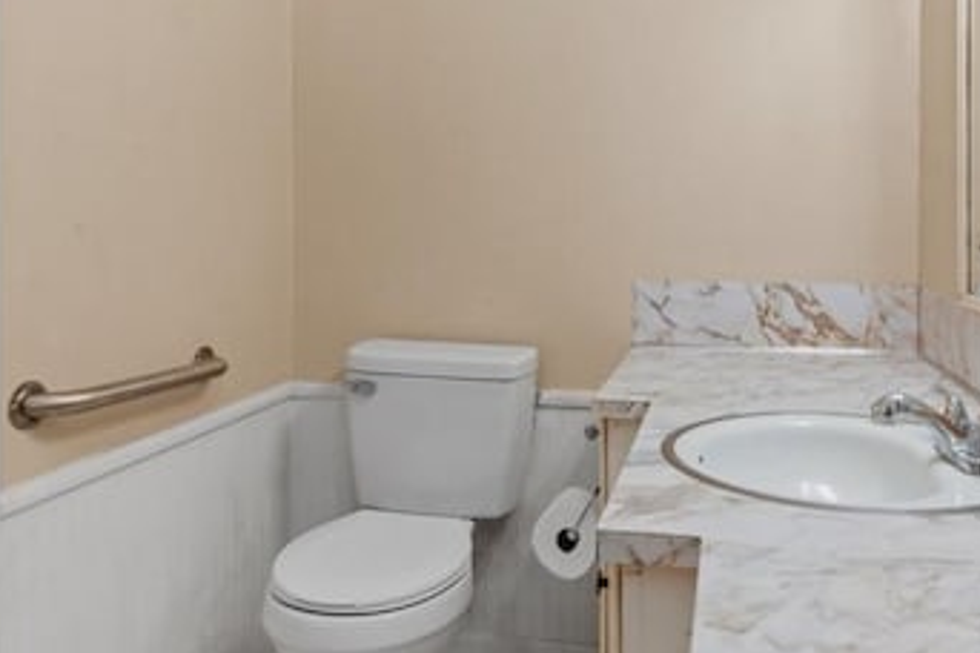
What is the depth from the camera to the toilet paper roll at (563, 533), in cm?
176.4
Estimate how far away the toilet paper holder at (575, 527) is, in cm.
176.8
